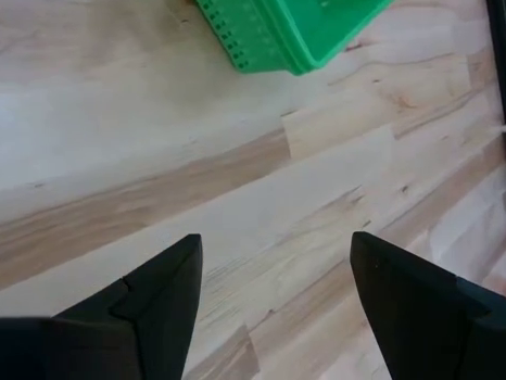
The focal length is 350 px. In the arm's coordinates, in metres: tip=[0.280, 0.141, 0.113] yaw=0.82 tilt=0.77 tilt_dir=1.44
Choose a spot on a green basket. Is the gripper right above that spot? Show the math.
Green basket: pixel (286, 28)
Spot straight below the gripper: (134, 232)
Gap right in the picture ≈ 0.050 m
Gap up in the picture ≈ 0.107 m
Picture right, in the arm's axes = (cos(yaw), sin(yaw)) = (cos(0.82), sin(0.82)) = (0.682, 0.731)
Picture up, in the arm's axes = (-sin(yaw), cos(yaw)) = (-0.731, 0.682)
Move = gap right × picture right + gap up × picture up = 0.050 × (0.682, 0.731) + 0.107 × (-0.731, 0.682) = (-0.044, 0.110) m
New position = tip + move = (0.280, 0.141) + (-0.044, 0.110) = (0.236, 0.251) m
Length of the move = √((-0.044)² + 0.110²) = 0.118 m
Lined up (within 0.02 m)? 0.118 ≥ 0.02, so no
